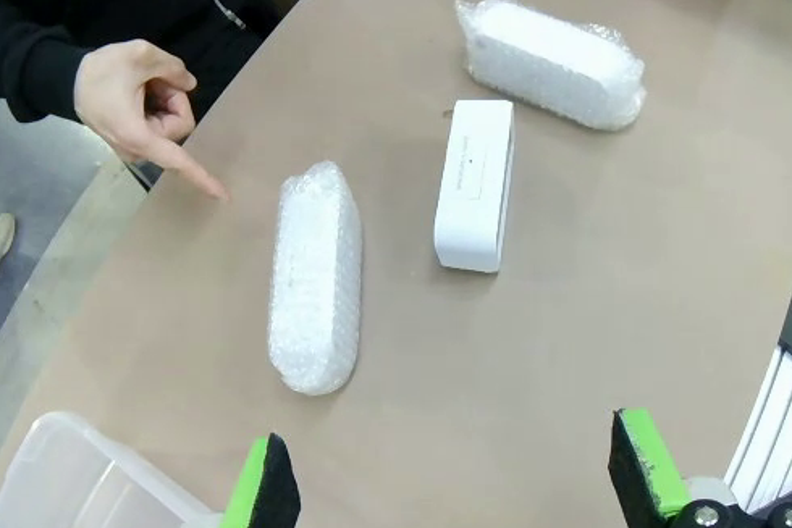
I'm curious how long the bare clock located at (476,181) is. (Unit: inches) approx. 5.5 in
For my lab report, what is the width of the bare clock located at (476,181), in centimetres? approx. 5.2 cm
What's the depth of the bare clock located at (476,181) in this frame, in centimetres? approx. 43.7 cm
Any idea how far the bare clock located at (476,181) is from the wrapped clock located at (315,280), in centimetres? approx. 14.0 cm
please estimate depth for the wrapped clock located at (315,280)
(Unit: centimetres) approx. 41.7 cm
